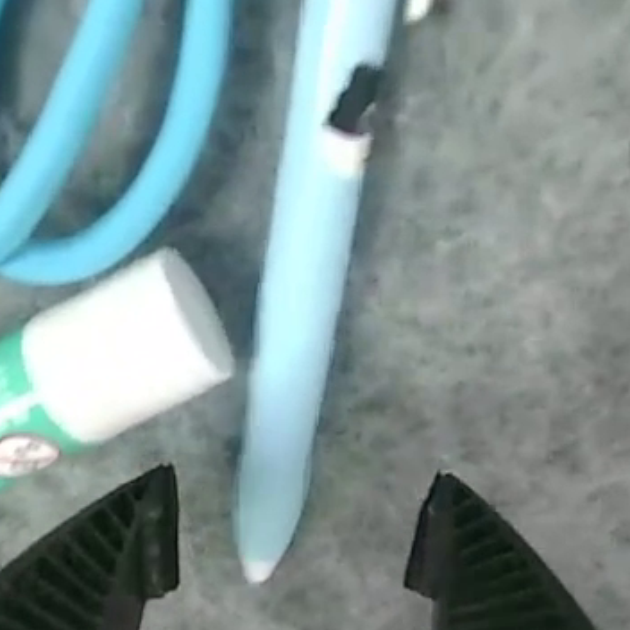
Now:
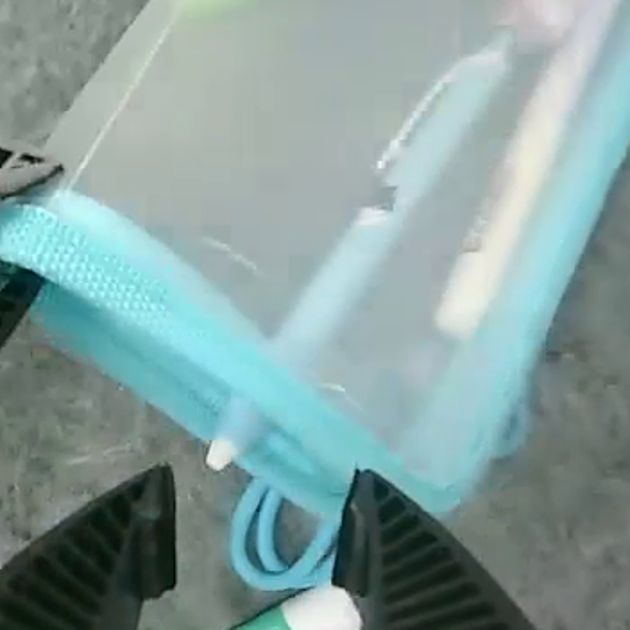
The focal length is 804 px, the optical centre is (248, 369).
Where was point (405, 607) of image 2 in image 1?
on the gripper
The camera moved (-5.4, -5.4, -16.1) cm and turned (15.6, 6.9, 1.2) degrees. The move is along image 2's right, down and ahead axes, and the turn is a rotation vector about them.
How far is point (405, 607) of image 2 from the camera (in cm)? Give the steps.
Same point in image 1: it moves with the camera, so can't triangulate
Depth ≈ 9.8 cm
